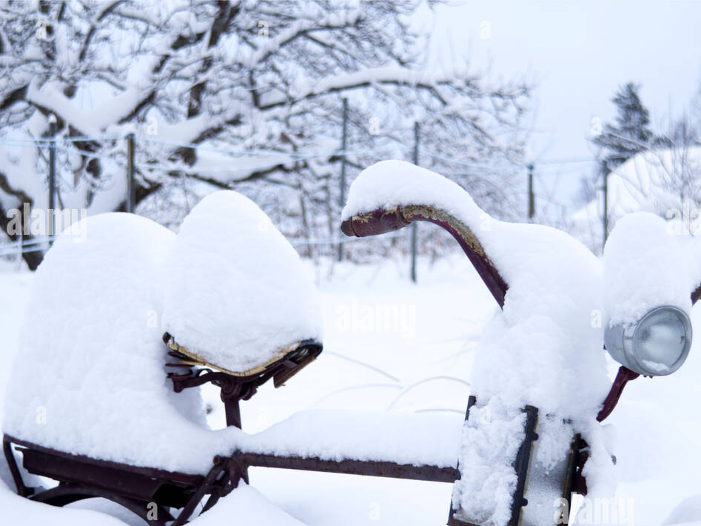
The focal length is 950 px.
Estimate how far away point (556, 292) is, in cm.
156.5
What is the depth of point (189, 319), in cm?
169.4
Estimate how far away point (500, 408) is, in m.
1.543
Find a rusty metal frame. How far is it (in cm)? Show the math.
Location: (121, 483)
Endpoints: (8, 467), (246, 479)
Apparent size = √((246 − 8)² + (479 − 467)²) = 238 px
Actual size ≈ 44.9 cm
Depth = focal length × actual size ÷ apparent size = 950 × 44.9 ÷ 238 = 179.2 cm
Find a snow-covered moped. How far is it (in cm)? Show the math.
Location: (283, 339)
Endpoints: (9, 387), (692, 334)
Apparent size = √((692 − 9)² + (387 − 334)²) = 685 px
Actual size ≈ 121.3 cm
Depth = focal length × actual size ÷ apparent size = 950 × 121.3 ÷ 685 = 168.2 cm
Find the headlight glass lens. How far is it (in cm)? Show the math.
Location: (661, 341)
Endpoints: (653, 373), (670, 308)
Apparent size = √((670 − 653)² + (373 − 308)²) = 67 px
Actual size ≈ 10.2 cm
Depth = focal length × actual size ÷ apparent size = 950 × 10.2 ÷ 67 = 144.6 cm
